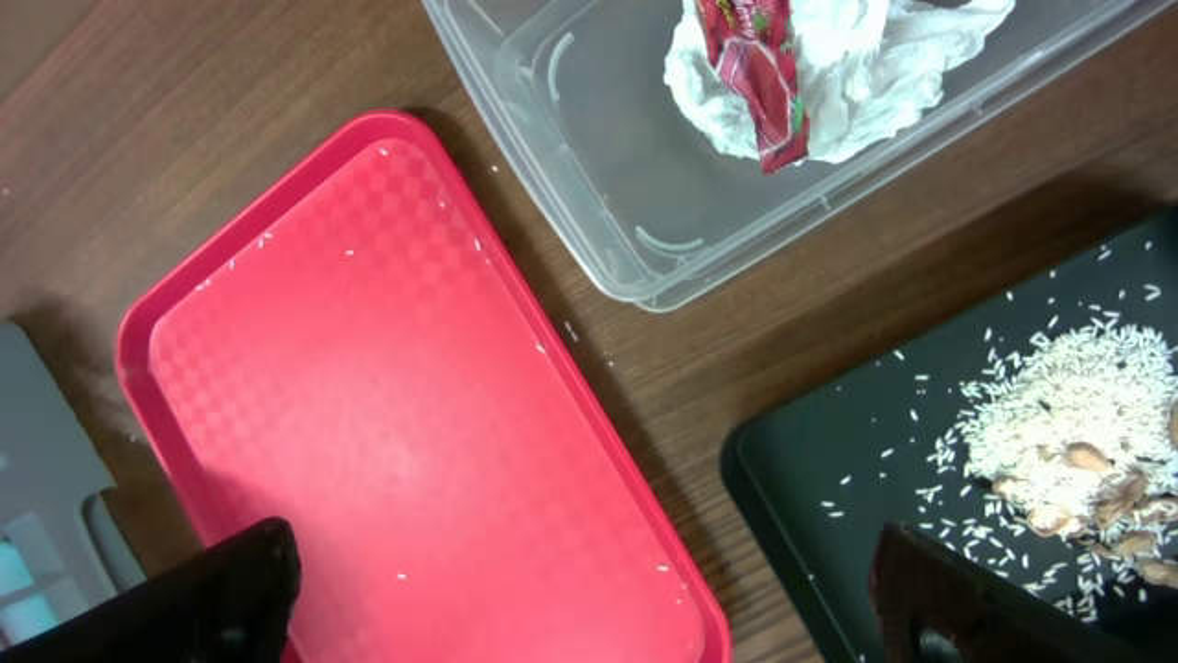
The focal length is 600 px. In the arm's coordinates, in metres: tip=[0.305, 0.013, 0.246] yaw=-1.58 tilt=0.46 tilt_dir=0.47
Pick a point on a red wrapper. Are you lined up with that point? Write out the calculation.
Red wrapper: at (762, 30)
Spot straight below the gripper: (685, 380)
Gap right in the image ≈ 0.038 m
Gap up in the image ≈ 0.179 m
Image right, in the arm's axes = (cos(yaw), sin(yaw)) = (cos(-1.58), sin(-1.58)) = (-0.009, -1.000)
Image up, in the arm's axes = (-sin(yaw), cos(yaw)) = (1.000, -0.009)
Move = gap right · image right + gap up · image up = 0.038 · (-0.009, -1.000) + 0.179 · (1.000, -0.009) = (0.179, -0.040) m
Goal = tip + move = (0.305, 0.013) + (0.179, -0.040) = (0.484, -0.027) m
Length of the move = √(0.179² + (-0.040)²) = 0.183 m
Lined up (within 0.02 m)? 0.183 ≥ 0.02, so no
